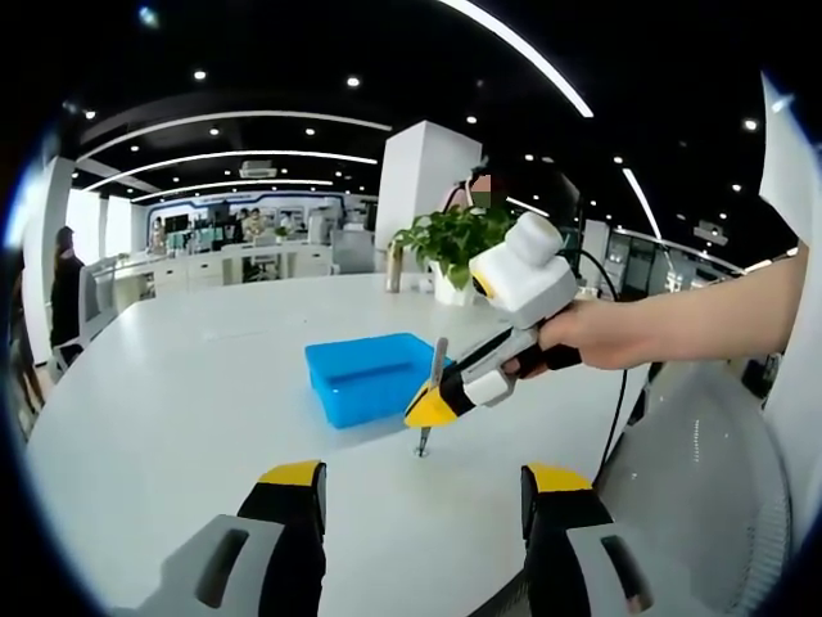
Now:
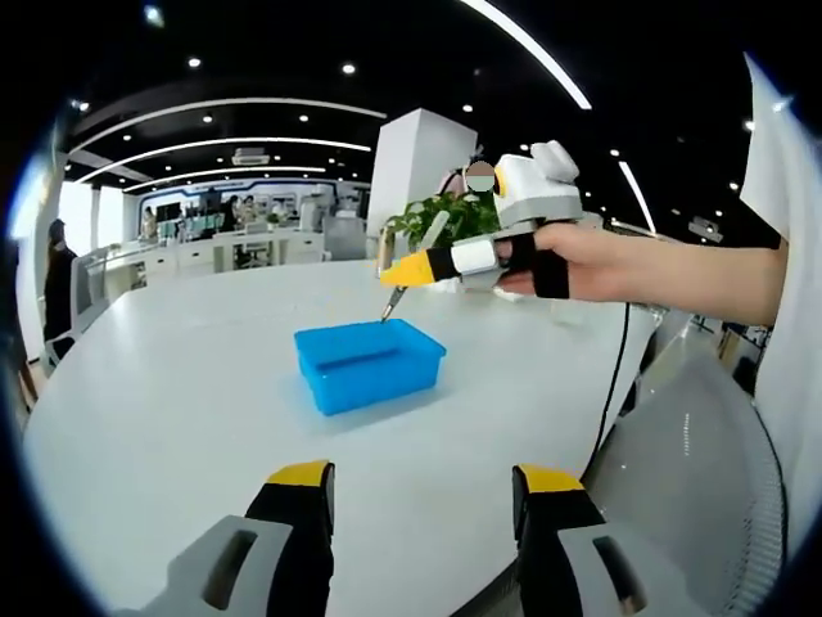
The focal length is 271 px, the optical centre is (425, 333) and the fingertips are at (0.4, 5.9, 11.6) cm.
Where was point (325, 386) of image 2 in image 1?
[336, 400]
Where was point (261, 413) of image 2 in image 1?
[272, 425]
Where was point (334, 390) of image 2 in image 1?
[345, 403]
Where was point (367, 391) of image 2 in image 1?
[378, 404]
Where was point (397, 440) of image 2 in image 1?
[408, 452]
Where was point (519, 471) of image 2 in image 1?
[528, 470]
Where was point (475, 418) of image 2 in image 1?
[486, 430]
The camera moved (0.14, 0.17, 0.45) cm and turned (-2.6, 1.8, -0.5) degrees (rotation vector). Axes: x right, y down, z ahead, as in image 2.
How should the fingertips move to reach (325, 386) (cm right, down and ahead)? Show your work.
Same point in image 1: (336, 400)
Lens distortion: small
Without the rotation = (336, 400) rotated by (2.6, -1.8, 0.5) degrees = (327, 387)
Parallax in x = 327 − 325 = 2 px, too small to triangulate
Estimated depth ≈ 25.2 cm
Right of the camera ≈ -9.9 cm
Down from the camera ≈ 5.2 cm
Offset = (right, down, depth) − fingertips = (-9.9, 5.2, 25.2) − (0.4, 5.9, 11.6) = (-10.3, -0.7, 13.6) cm
Is that point where the fingertips would close? no
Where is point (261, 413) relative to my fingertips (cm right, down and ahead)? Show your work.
Same point in image 1: (272, 425)
Lens distortion: too large to triangulate
Estimated depth ≈ 25.4 cm
Right of the camera ≈ -18.4 cm
Down from the camera ≈ 9.0 cm
Offset = (right, down, depth) − fingertips = (-18.4, 9.0, 25.4) − (0.4, 5.9, 11.6) = (-18.8, 3.1, 13.8) cm
Is that point where the fingertips would close? no
